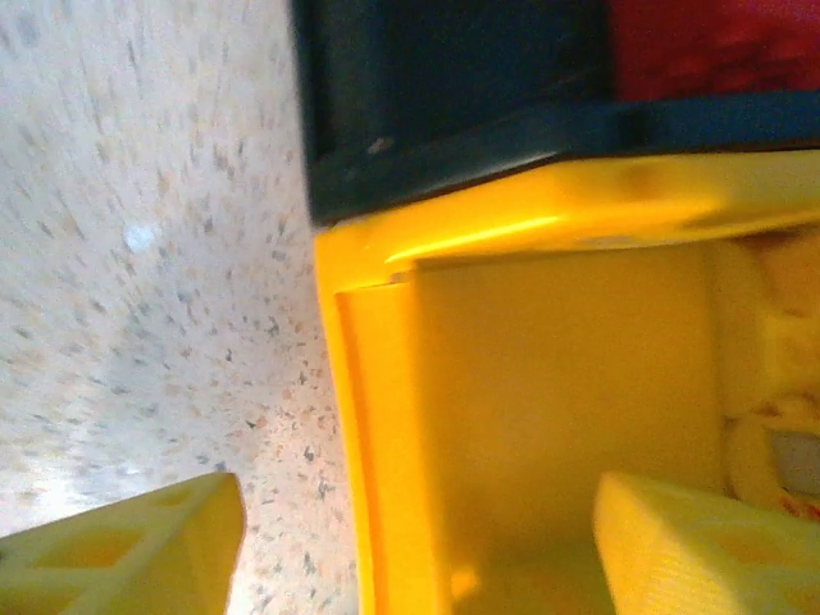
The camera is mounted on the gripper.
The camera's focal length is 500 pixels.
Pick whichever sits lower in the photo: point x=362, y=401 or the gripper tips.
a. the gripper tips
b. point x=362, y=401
a.
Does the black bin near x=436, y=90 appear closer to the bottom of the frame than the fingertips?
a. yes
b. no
b.
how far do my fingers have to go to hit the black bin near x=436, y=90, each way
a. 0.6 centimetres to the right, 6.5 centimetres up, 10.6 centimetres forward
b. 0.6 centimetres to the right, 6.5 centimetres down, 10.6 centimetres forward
a.
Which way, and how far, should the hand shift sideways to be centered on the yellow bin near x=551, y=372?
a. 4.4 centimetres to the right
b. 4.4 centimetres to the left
a.
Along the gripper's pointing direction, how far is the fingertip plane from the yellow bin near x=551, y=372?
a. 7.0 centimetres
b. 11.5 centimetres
a.
